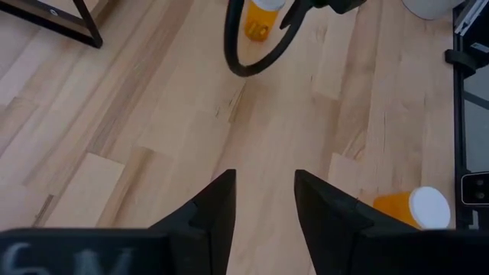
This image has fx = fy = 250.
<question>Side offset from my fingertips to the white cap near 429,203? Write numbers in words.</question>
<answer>nineteen centimetres to the right</answer>
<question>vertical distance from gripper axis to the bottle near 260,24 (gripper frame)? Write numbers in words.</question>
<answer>nine centimetres up</answer>
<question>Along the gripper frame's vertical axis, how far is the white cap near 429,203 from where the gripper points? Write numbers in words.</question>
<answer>ten centimetres down</answer>
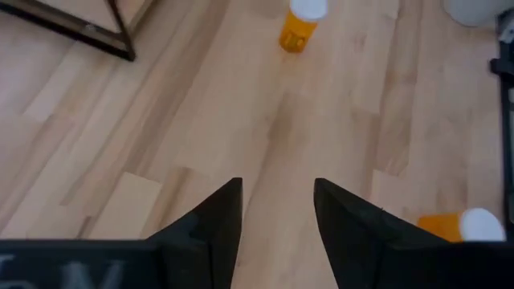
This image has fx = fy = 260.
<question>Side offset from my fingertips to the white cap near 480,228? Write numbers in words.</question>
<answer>twenty-one centimetres to the right</answer>
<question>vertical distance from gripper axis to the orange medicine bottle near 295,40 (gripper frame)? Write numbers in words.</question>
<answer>seven centimetres up</answer>
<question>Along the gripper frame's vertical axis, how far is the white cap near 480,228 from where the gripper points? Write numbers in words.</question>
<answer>eleven centimetres down</answer>
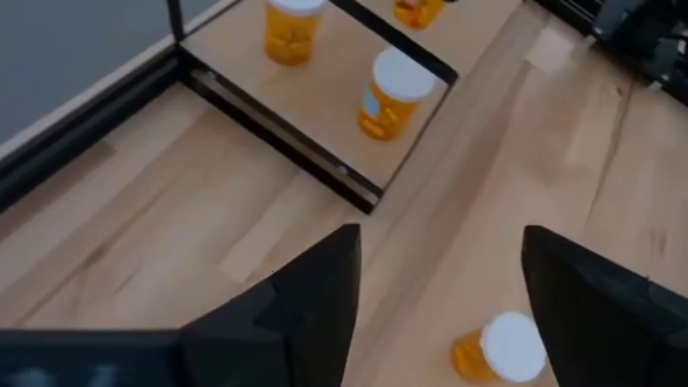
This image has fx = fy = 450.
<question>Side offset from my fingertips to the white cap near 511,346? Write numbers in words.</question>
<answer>six centimetres to the right</answer>
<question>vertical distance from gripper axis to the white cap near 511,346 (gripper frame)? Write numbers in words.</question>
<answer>sixteen centimetres down</answer>
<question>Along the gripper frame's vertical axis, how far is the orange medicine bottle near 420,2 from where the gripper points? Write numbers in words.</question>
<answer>six centimetres up</answer>
